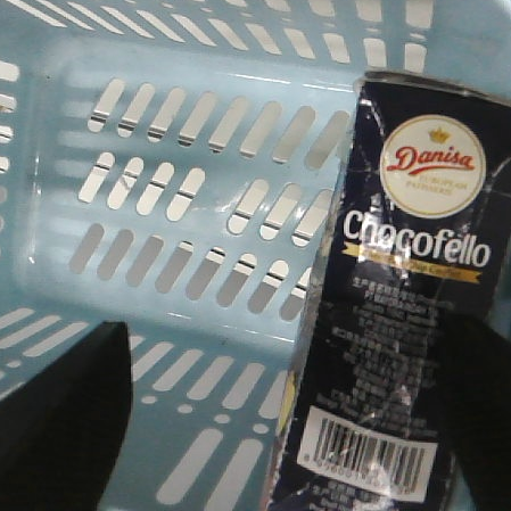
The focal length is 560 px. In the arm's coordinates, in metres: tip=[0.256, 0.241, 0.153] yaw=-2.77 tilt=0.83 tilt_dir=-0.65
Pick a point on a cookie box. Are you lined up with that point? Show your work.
Cookie box: at (419, 307)
Going straight down, the gripper lands at: (310, 364)
Gap right in the picture ≈ 0.026 m
Gap up in the picture ≈ 0.012 m
Picture right, in the arm's axes = (cos(yaw), sin(yaw)) = (cos(-2.77), sin(-2.77)) = (-0.932, -0.363)
Picture up, in the arm's axes = (-sin(yaw), cos(yaw)) = (0.363, -0.932)
Move = gap right · picture right + gap up · picture up = 0.026 · (-0.932, -0.363) + 0.012 · (0.363, -0.932) = (-0.020, -0.021) m
Goal = tip + move = (0.256, 0.241) + (-0.020, -0.021) = (0.236, 0.220) m
Length of the move = √((-0.020)² + (-0.021)²) = 0.029 m
Lined up (within 0.02 m)? 0.029 ≥ 0.02, so no
